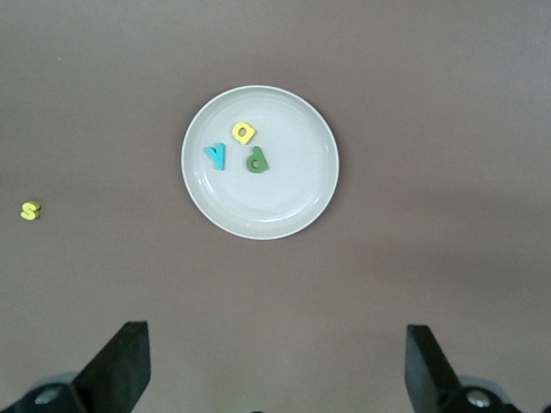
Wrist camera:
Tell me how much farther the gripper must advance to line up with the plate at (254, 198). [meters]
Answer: The plate at (254, 198): 0.420 meters.
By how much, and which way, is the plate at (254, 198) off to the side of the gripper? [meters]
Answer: Should be 0.060 meters to the left.
